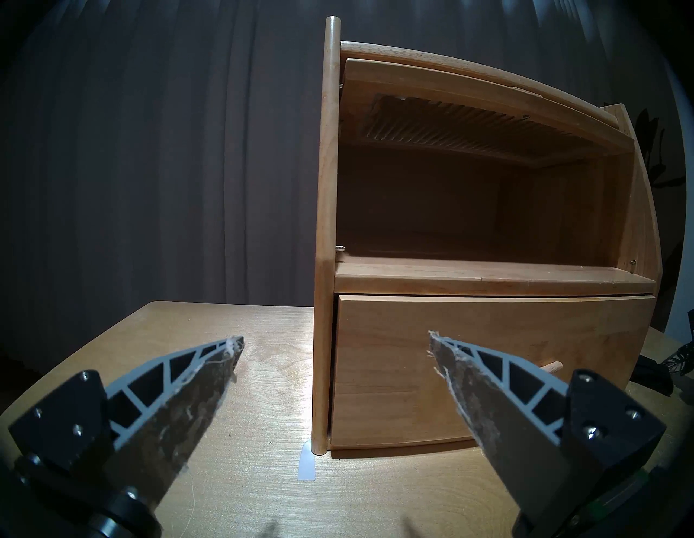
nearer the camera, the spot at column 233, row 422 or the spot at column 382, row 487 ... The spot at column 382, row 487
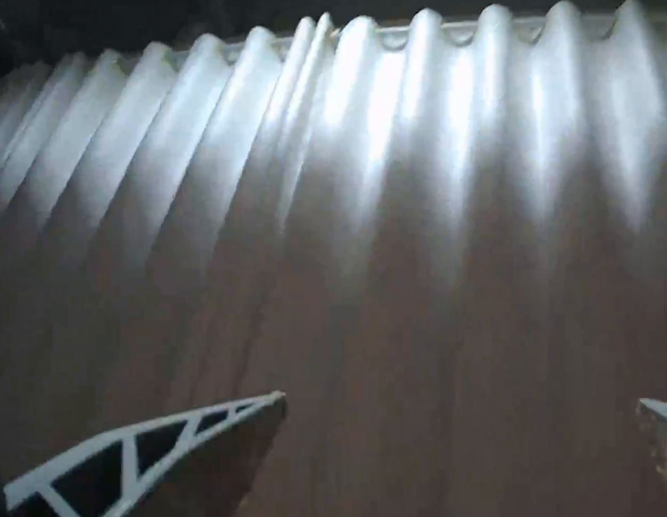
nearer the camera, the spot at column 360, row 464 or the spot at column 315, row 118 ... The spot at column 360, row 464
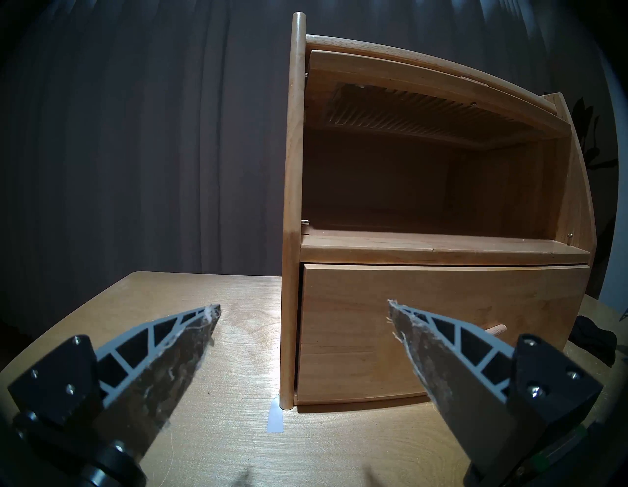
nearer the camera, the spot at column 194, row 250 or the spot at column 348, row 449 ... The spot at column 348, row 449
